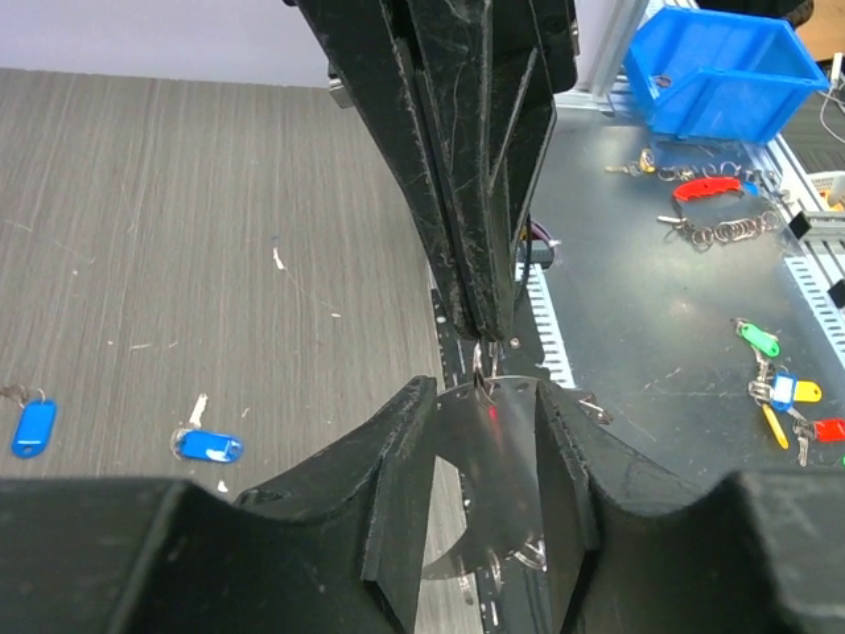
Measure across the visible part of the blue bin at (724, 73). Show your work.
Actual size ≈ 27.8 cm
Opposite edges: (624, 67), (828, 86)
Size in pixels = √((828 − 624)² + (86 − 67)²) = 205 px
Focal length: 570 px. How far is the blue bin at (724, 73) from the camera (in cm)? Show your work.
Distance from the camera = focal length × actual size / size in pixels = 570 × 27.8 / 205 = 77.3 cm
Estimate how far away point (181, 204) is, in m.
0.595
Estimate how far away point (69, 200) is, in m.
0.569
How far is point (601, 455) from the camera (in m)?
0.091
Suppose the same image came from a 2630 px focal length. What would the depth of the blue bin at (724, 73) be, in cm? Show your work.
Distance from the camera = focal length × actual size / size in pixels = 2630 × 27.8 / 205 = 356.7 cm
